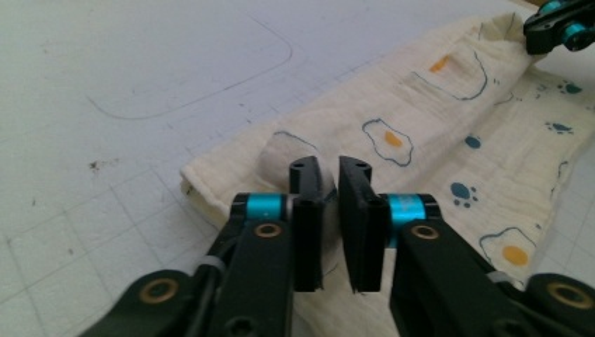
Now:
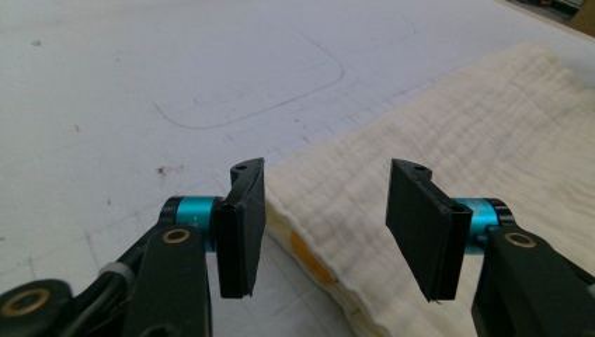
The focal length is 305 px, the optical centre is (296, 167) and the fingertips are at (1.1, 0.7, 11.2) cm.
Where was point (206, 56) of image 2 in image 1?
[147, 44]
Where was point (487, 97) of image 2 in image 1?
[429, 71]
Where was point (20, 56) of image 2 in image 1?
out of view
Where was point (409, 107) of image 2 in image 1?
[352, 84]
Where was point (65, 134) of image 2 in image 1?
out of view
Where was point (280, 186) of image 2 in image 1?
[212, 175]
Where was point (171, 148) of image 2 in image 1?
[106, 141]
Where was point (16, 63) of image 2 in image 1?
out of view
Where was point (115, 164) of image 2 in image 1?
[42, 163]
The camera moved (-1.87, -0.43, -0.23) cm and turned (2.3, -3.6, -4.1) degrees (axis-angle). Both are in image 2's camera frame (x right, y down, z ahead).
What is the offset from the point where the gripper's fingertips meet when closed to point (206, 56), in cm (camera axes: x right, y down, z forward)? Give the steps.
Match in image 1: (147, 44)
Lens distortion: small
Without the rotation = (147, 44) rotated by (-2.3, 3.6, 4.1) degrees = (180, 52)
Disparity in x = 180 - 206 = -26 px
Pixels from centre = 180 - 296 = -116 px
Depth = (focal length · move right - pixels from centre · move ahead) / disparity = (305 · (-1.87) - (-116) · (-0.23)) / (-26) = (-570.35 - 26.68) / (-26) = -597.03 / (-26) = 23.0 cm
Right of the camera = (x - centre x) · depth / focal length = (206 - 296) · 23.0 / 305 = -6.8 cm
Down from the camera = (y - centre y) · depth / focal length = (56 - 167) · 23.0 / 305 = -8.4 cm
Offset = (right, down, depth) - fingertips = (-6.8, -8.4, 23.0) - (1.1, 0.7, 11.2) = (-7.9, -9.1, 11.8) cm
Between the fingers? no
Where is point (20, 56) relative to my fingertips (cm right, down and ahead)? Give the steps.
Match in image 1: out of view, so can't triangulate
Depth by eye ≈ 19.9 cm
Right of the camera ≈ -18.2 cm
Down from the camera ≈ -7.3 cm
Offset = (right, down, depth) - fingertips = (-18.2, -7.3, 19.9) - (1.1, 0.7, 11.2) = (-19.3, -8.0, 8.7) cm
Between the fingers? no
